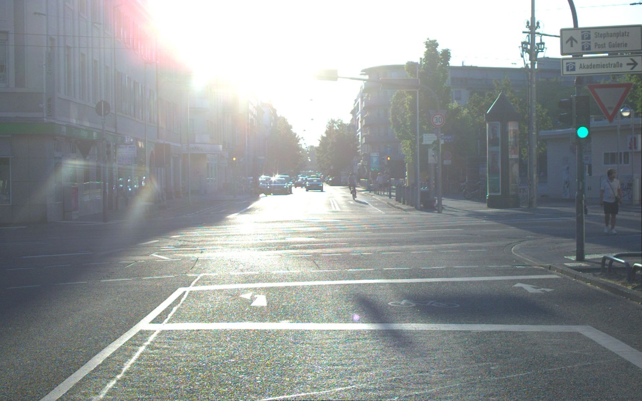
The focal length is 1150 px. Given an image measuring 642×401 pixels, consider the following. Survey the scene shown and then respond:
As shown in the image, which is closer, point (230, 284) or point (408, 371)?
point (408, 371)

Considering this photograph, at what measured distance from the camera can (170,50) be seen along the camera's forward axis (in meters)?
75.3

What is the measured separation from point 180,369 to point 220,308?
14.3 feet

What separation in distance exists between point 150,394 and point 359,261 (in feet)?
44.3

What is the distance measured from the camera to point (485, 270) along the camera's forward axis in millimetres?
19655

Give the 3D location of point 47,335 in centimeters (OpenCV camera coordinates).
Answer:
(-275, 139, 1159)

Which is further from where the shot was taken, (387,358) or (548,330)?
(548,330)

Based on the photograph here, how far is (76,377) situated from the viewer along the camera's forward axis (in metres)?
8.98

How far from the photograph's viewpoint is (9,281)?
1830cm

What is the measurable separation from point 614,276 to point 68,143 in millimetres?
29890

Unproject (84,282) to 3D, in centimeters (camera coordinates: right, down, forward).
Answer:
(-360, 131, 1756)

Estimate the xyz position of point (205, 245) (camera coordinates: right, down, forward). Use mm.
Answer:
(-2578, 1102, 25992)

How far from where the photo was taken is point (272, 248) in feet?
82.4

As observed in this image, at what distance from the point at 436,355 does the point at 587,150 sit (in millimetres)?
56584

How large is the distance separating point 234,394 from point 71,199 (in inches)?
1511

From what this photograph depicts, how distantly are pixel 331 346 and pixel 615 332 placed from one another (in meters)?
3.16

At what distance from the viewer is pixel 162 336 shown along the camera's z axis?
36.2ft

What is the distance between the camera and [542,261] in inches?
870

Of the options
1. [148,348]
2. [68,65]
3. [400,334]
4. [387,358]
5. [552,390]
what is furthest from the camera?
[68,65]

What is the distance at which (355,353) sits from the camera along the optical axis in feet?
33.5

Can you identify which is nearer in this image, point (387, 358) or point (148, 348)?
point (387, 358)

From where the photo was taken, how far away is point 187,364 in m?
9.56

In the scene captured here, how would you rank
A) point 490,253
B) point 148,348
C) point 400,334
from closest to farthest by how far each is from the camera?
1. point 148,348
2. point 400,334
3. point 490,253
